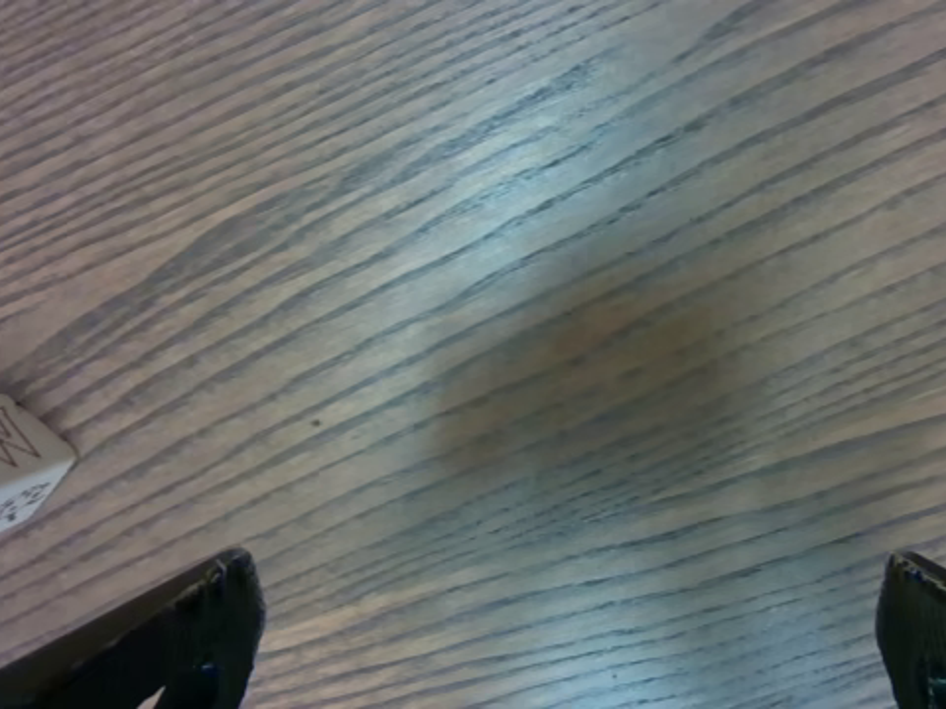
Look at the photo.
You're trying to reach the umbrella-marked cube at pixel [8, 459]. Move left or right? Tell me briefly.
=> Confirmed: left.
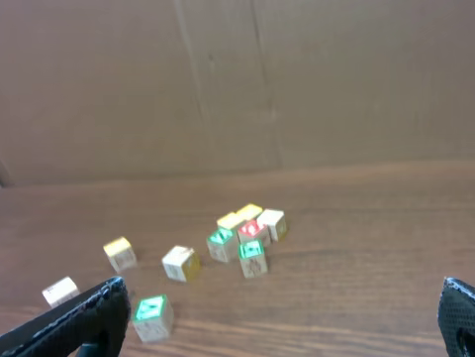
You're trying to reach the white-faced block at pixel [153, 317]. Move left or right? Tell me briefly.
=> Confirmed: left.
